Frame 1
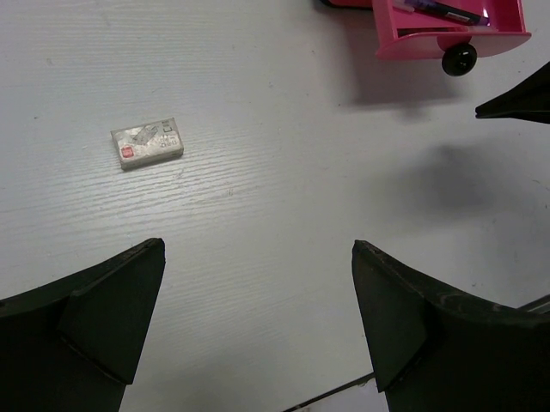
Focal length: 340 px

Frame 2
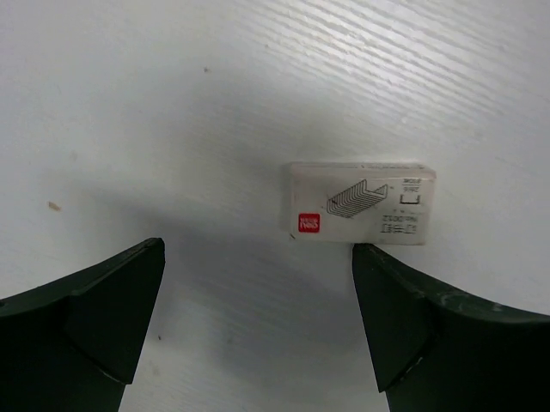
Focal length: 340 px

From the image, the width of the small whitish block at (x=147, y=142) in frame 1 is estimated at 0.03 meters.
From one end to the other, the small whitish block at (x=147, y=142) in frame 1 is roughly 0.05 meters.
